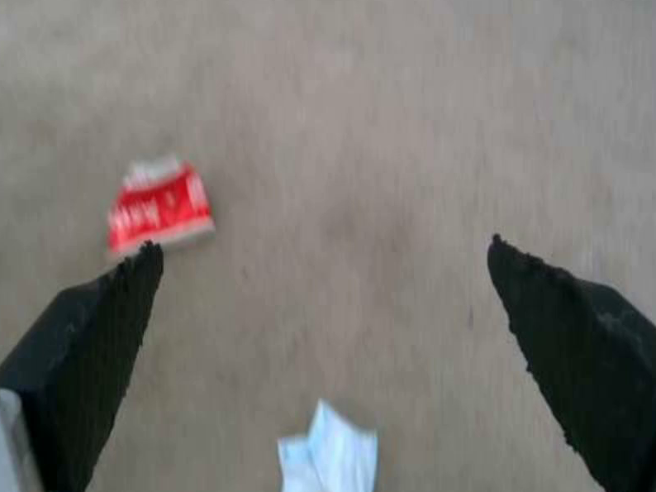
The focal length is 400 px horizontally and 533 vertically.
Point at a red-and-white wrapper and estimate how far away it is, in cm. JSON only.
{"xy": [159, 207], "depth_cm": 60.9}
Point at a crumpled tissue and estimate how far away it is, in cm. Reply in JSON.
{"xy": [329, 471], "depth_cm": 43.1}
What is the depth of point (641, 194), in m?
0.595
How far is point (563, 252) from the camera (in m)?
0.559
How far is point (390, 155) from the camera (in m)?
0.680
